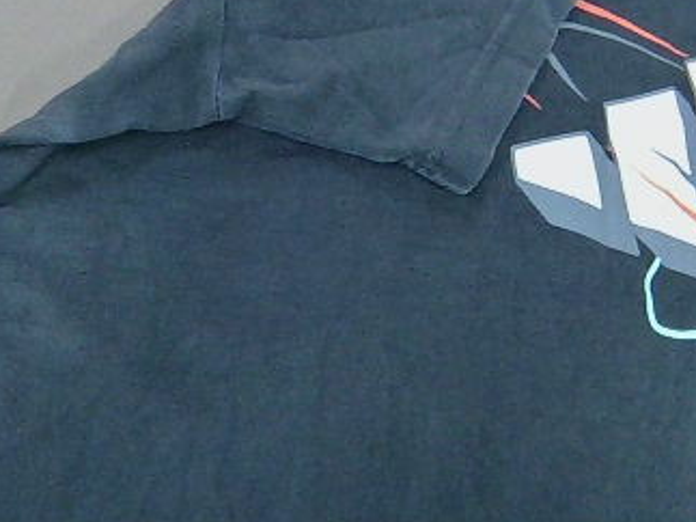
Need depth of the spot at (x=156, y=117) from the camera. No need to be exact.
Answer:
31 centimeters
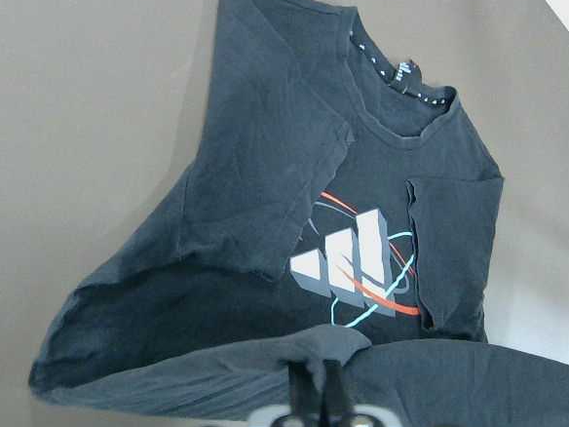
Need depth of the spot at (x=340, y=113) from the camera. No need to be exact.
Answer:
42 centimeters
